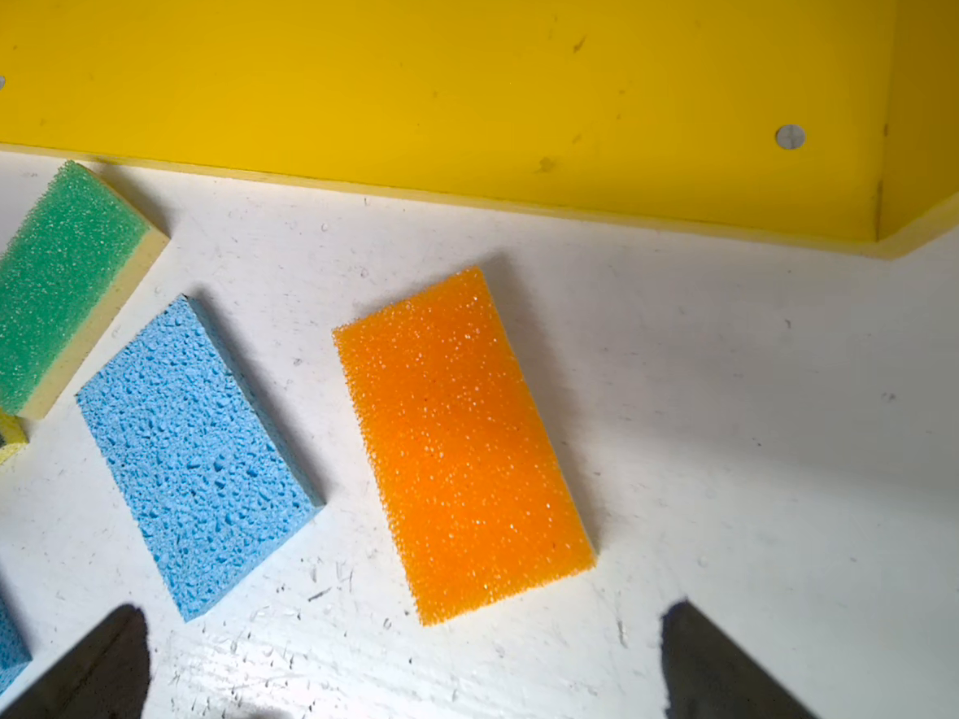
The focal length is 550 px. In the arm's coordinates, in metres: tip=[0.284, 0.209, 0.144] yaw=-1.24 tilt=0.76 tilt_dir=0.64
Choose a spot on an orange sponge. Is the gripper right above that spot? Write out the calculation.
Orange sponge: pixel (459, 442)
Going straight down, the gripper lands at: (489, 543)
Offset right in the picture: about -0.010 m
Offset up in the picture: about 0.035 m
Picture right, in the arm's axes = (cos(yaw), sin(yaw)) = (cos(-1.24), sin(-1.24)) = (0.325, -0.946)
Picture up, in the arm's axes = (-sin(yaw), cos(yaw)) = (0.946, 0.325)
Move = offset right * picture right + offset up * picture up = -0.010 * (0.325, -0.946) + 0.035 * (0.946, 0.325) = (0.030, 0.021) m
New position = tip + move = (0.284, 0.209) + (0.030, 0.021) = (0.314, 0.230) m
Length of the move = sqrt(0.030^2 + 0.021^2) = 0.037 m
Lined up (within 0.02 m)? 0.037 >= 0.02, so no
